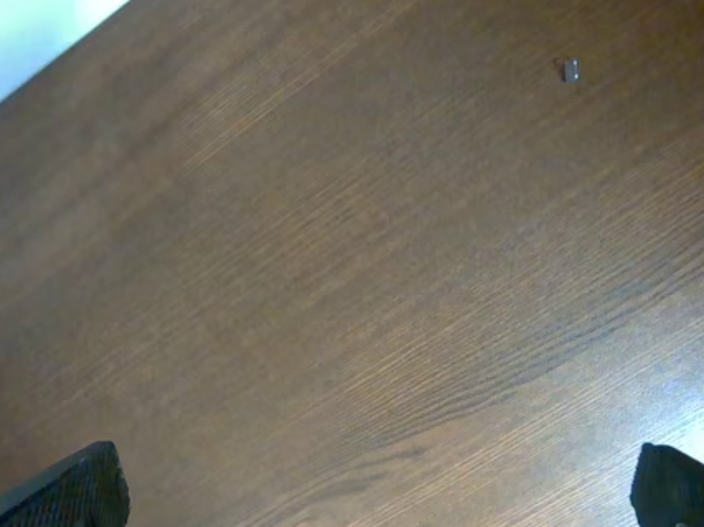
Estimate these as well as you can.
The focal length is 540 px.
Looking at this photo, is pixel x=183, y=427 or pixel x=619, y=201 farther from where the picture was taken? Reply in plain English.

Pixel x=183, y=427 sits farther back.

distance camera pixel x=380, y=285
Round it. Reply in plain English.

The depth is 39 centimeters.

Tell me the distance from the viewpoint to pixel x=406, y=356. Round it. Reply in plain English.

38 centimeters or so.

depth from camera for pixel x=625, y=356
Round it. Reply in plain English.

The camera is 35 centimeters from pixel x=625, y=356.

